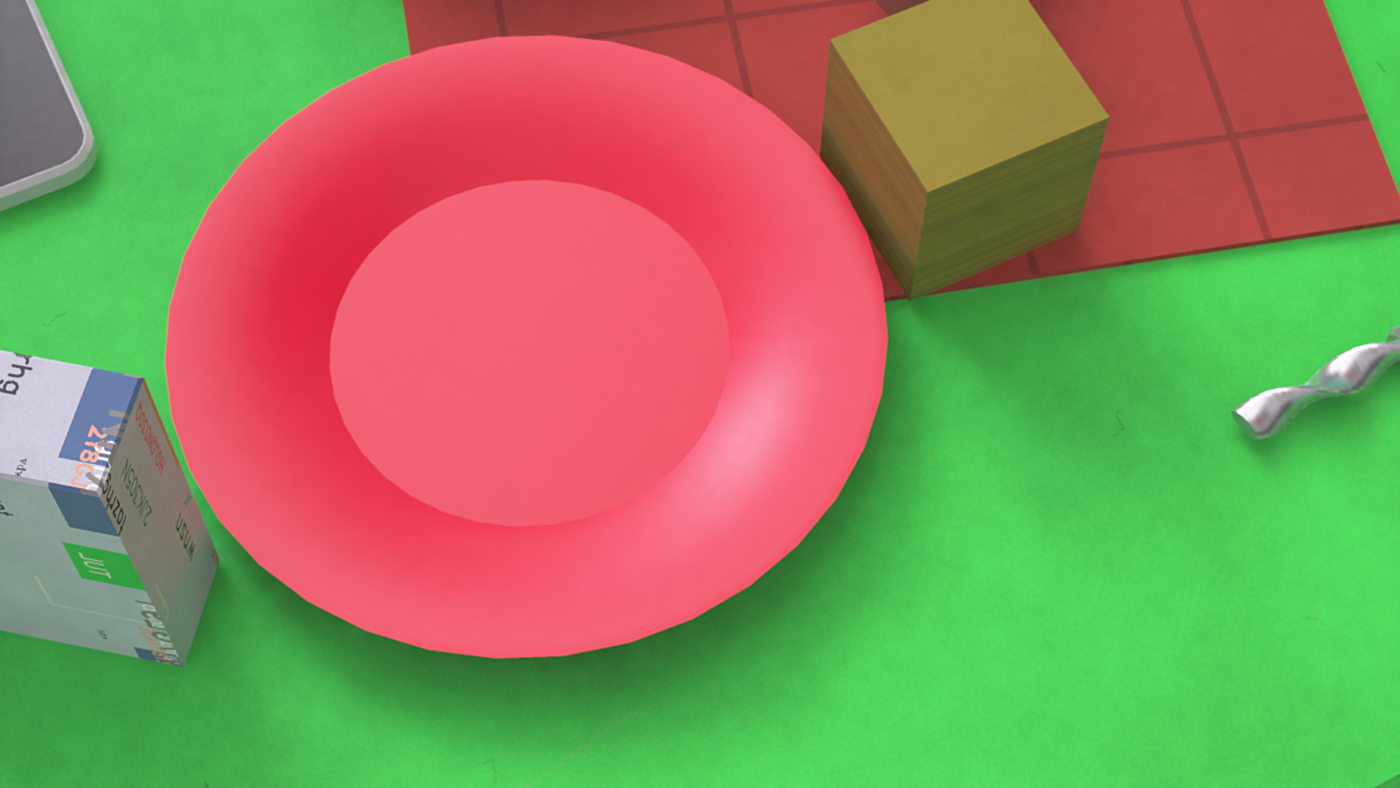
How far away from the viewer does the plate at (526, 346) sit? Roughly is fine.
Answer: roughly 55 centimetres
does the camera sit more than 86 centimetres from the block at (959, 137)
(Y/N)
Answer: N
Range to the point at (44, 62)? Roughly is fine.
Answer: roughly 59 centimetres
